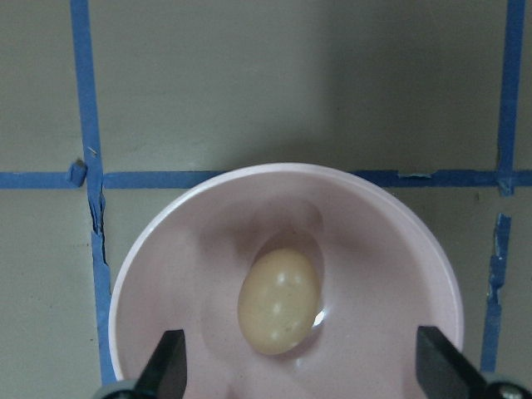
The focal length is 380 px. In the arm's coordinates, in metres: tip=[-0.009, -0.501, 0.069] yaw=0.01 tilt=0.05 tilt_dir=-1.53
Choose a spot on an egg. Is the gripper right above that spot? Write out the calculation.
Egg: pixel (279, 291)
Spot straight below the gripper: (292, 305)
Offset right in the picture ~ -0.006 m
Offset up in the picture ~ 0.007 m
Picture right, in the arm's axes = (cos(yaw), sin(yaw)) = (cos(0.01), sin(0.01)) = (1.000, 0.010)
Picture up, in the arm's axes = (-sin(yaw), cos(yaw)) = (-0.010, 1.000)
Move = offset right * picture right + offset up * picture up = -0.006 * (1.000, 0.010) + 0.007 * (-0.010, 1.000) = (-0.006, 0.007) m
Goal = tip + move = (-0.009, -0.501) + (-0.006, 0.007) = (-0.015, -0.494) m
Length of the move = sqrt((-0.006)**2 + 0.007**2) = 0.009 m
Lined up (within 0.02 m)? 0.009 < 0.02, so yes
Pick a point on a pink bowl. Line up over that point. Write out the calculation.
Pink bowl: pixel (388, 282)
Spot straight below the gripper: (292, 305)
Offset right in the picture ~ 0.050 m
Offset up in the picture ~ 0.009 m
Picture right, in the arm's axes = (cos(yaw), sin(yaw)) = (cos(0.01), sin(0.01)) = (1.000, 0.010)
Picture up, in the arm's axes = (-sin(yaw), cos(yaw)) = (-0.010, 1.000)
Move = offset right * picture right + offset up * picture up = 0.050 * (1.000, 0.010) + 0.009 * (-0.010, 1.000) = (0.050, 0.009) m
Goal = tip + move = (-0.009, -0.501) + (0.050, 0.009) = (0.041, -0.492) m
Length of the move = sqrt(0.050**2 + 0.009**2) = 0.051 m
Lined up before moving (within 0.02 m)? 0.051 >= 0.02, so no
